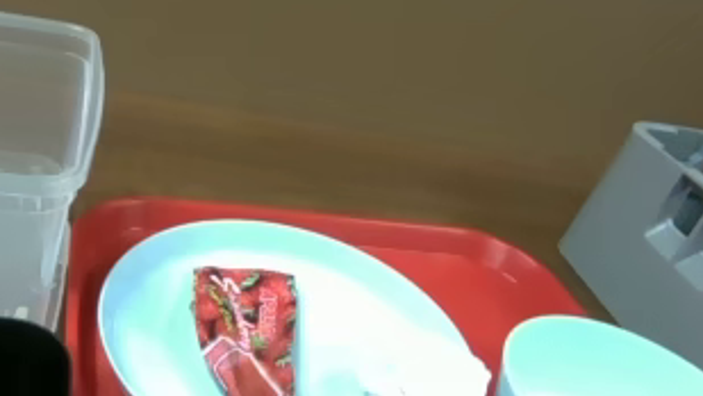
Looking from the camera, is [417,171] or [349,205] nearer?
[349,205]

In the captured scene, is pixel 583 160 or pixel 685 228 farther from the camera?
pixel 583 160

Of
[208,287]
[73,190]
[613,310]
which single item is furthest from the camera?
[613,310]

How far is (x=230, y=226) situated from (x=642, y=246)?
0.248 m

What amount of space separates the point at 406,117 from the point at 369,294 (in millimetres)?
272

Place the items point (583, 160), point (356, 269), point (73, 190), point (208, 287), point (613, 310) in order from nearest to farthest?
point (73, 190), point (208, 287), point (356, 269), point (613, 310), point (583, 160)

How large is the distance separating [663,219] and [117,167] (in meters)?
0.334

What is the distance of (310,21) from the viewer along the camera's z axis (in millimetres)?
592

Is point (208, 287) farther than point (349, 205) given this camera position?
No

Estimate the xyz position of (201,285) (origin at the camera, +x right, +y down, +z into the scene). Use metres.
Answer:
(-0.078, 0.045, 0.375)

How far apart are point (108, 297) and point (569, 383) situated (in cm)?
23.0

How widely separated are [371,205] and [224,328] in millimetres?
200

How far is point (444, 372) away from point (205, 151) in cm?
24.4

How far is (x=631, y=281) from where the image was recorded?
483 mm

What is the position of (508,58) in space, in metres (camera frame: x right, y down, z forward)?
(0.126, -0.117, 0.652)

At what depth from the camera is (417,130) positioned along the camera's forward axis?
26.11 inches

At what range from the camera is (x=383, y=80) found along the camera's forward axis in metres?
0.635

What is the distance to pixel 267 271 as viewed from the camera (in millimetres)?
404

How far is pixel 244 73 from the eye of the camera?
0.601m

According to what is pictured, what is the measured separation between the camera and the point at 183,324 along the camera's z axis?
35.8 centimetres

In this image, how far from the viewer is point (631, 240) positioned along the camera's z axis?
0.489m

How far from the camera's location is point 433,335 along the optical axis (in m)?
0.402

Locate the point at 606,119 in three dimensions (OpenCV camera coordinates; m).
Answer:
(0.219, -0.070, 0.708)
